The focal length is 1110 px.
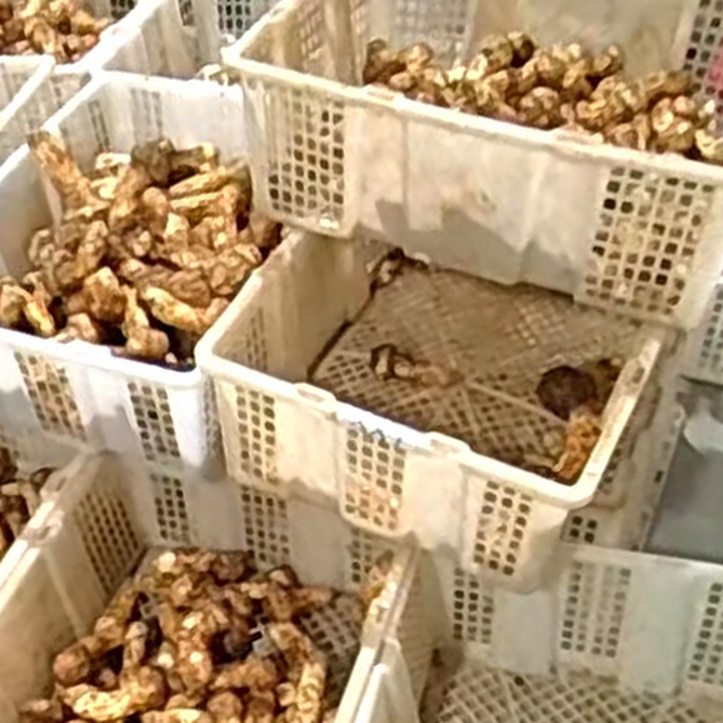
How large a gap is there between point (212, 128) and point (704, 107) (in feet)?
1.773

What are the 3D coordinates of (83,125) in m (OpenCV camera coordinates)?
(-0.339, -0.284, 1.365)

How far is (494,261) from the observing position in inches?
40.65

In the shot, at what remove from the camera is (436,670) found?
1.096 metres

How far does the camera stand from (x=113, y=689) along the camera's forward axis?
1031 mm

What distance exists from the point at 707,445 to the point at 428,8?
57.2 centimetres

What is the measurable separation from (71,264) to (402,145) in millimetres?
349

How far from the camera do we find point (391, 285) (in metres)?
1.290

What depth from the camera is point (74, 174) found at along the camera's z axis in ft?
3.988

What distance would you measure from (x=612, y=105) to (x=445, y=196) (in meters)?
0.207

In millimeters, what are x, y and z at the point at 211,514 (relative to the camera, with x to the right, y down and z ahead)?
(-159, 162, 1156)

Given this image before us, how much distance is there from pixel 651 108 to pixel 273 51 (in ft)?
1.233

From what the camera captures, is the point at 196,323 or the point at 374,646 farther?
the point at 196,323

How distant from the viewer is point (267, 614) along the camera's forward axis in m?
1.116

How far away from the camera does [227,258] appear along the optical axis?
3.572 ft

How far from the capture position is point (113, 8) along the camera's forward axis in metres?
1.634

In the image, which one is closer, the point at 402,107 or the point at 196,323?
the point at 402,107

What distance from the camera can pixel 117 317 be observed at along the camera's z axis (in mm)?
1088

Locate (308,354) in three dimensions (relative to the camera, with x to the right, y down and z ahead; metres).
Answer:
(-0.057, -0.005, 1.165)

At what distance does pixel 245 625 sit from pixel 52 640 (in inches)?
7.63
